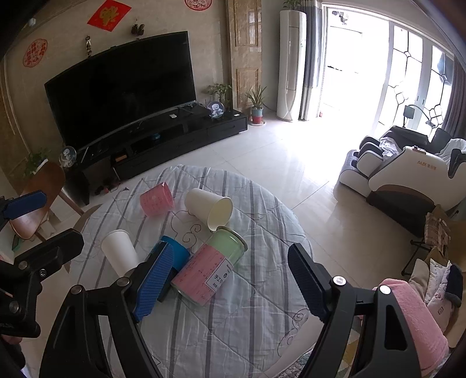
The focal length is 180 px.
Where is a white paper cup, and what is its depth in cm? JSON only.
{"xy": [212, 209], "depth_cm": 32.6}
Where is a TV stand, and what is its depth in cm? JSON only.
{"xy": [148, 143], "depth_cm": 154.6}
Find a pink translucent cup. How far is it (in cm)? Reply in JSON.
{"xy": [156, 201], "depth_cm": 36.5}
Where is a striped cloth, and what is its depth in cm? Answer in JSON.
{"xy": [235, 336], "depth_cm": 22.5}
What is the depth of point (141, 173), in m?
1.590
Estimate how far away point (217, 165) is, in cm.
164.6
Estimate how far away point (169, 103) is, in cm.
156.0
